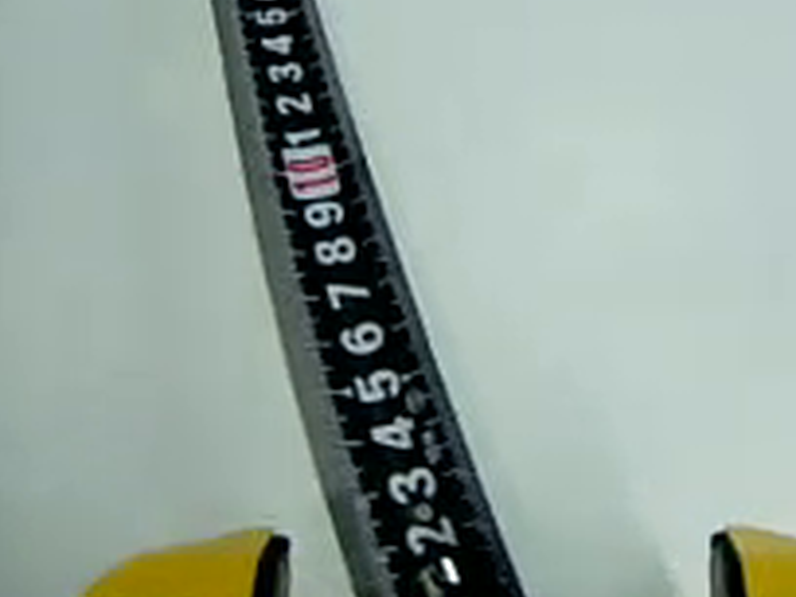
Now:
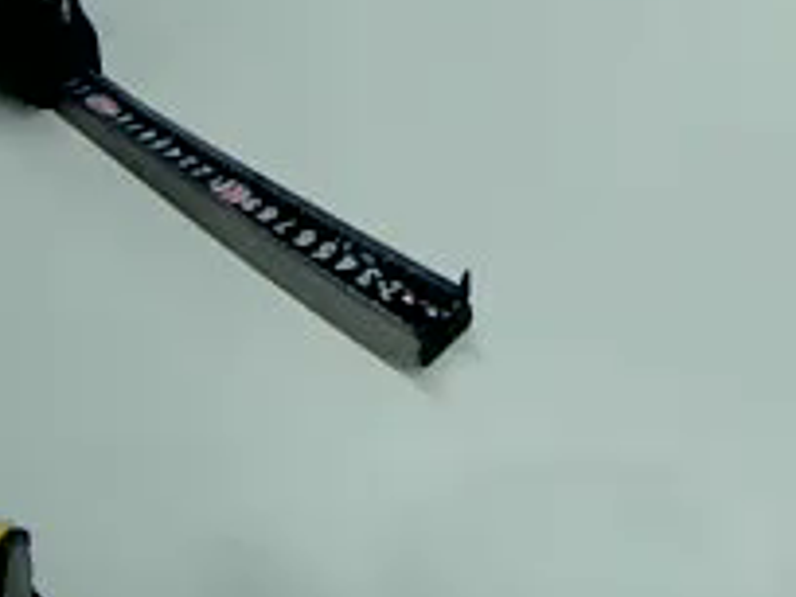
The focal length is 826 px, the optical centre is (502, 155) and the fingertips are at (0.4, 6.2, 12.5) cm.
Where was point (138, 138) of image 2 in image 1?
out of view
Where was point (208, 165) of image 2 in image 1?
[292, 41]
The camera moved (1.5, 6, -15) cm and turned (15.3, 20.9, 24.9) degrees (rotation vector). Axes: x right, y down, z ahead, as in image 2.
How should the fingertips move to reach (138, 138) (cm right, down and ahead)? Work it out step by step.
Same point in image 1: out of view, so can't triangulate
Estimated depth ~ 31.9 cm
Right of the camera ~ -15.1 cm
Down from the camera ~ -0.7 cm
Offset = (right, down, depth) - fingertips = (-15.1, -0.7, 31.9) - (0.4, 6.2, 12.5) = (-15.5, -6.9, 19.4) cm
Between the fingers? no
